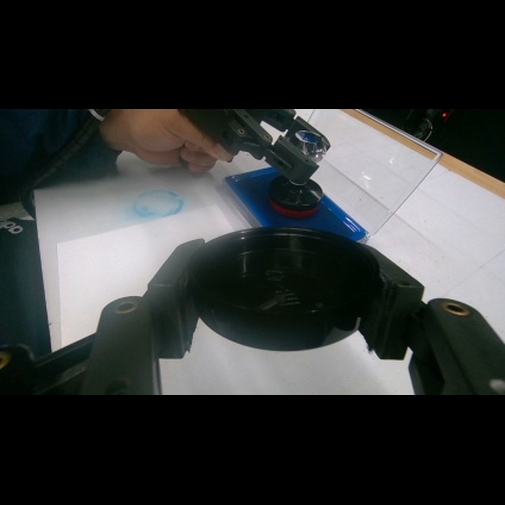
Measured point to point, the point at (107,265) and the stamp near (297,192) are seven inches apart.
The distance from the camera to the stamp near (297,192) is nine inches.
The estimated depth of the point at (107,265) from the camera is eight inches.
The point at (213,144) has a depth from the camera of nine inches.
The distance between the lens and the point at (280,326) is three inches.
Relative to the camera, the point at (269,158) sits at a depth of eight inches.
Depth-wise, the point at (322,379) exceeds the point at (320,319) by four inches.
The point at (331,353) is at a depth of seven inches.
